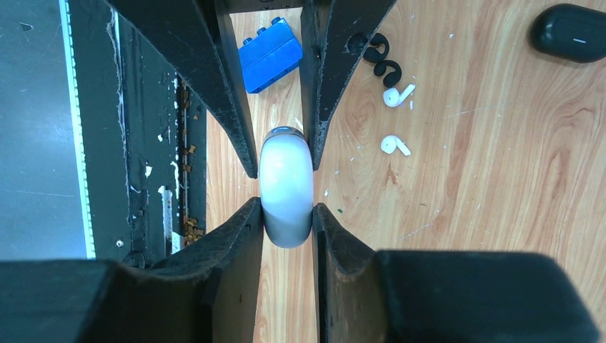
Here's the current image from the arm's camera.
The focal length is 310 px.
What's the z-distance of the point at (535, 77) from the camera? I need it in millimetres. Answer in a sentence.
It's 281 mm away.

What's the z-distance of the point at (527, 36) from the camera? I need it in millimetres. Answer in a sentence.
It's 274 mm away.

What's the z-distance of the point at (26, 181) from the camera? I need it in millimetres. Answer in a sentence.
It's 382 mm away.

What's the z-distance of the point at (325, 153) from the camera? I need it in millimetres. Answer in a sentence.
It's 325 mm away.

What's the z-distance of the point at (567, 130) from the camera? I need it in millimetres. Answer in a sentence.
It's 288 mm away.

What's the z-distance of the point at (162, 164) from the camera? I need it in millimetres. Answer in a sentence.
It's 353 mm away.

